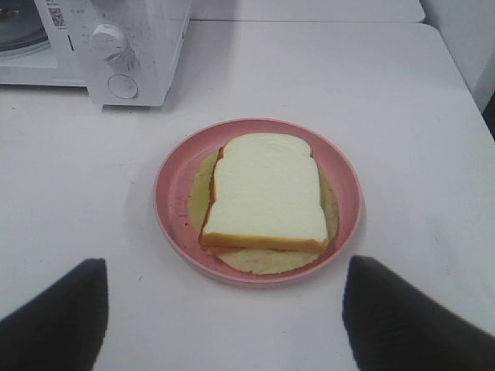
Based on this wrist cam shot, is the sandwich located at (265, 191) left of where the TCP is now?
No.
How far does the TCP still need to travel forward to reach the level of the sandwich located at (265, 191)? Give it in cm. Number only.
26.5
